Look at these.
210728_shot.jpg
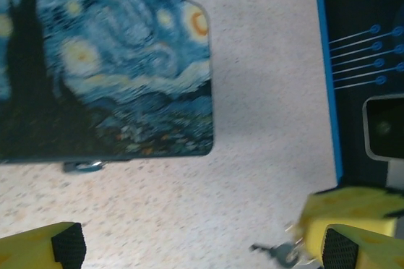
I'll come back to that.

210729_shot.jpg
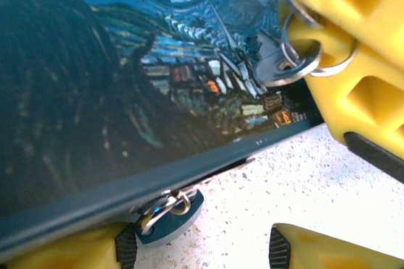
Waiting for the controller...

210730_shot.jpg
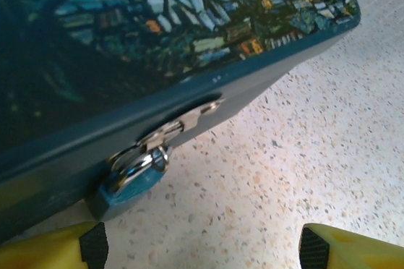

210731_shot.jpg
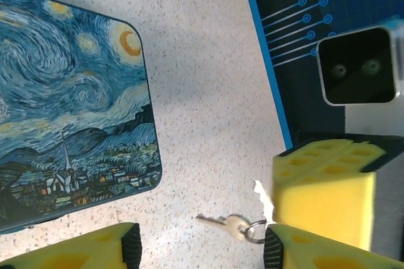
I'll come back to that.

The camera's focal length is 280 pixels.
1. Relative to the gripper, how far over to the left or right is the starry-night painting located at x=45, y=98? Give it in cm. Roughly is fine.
left by 9 centimeters
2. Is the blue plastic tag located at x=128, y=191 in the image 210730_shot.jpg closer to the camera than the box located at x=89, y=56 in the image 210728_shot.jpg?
yep
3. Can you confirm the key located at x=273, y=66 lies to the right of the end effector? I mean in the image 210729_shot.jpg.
yep
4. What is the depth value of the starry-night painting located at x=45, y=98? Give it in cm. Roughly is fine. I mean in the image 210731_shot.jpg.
approximately 16 centimeters
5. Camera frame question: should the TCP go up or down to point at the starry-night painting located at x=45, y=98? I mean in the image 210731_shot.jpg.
up
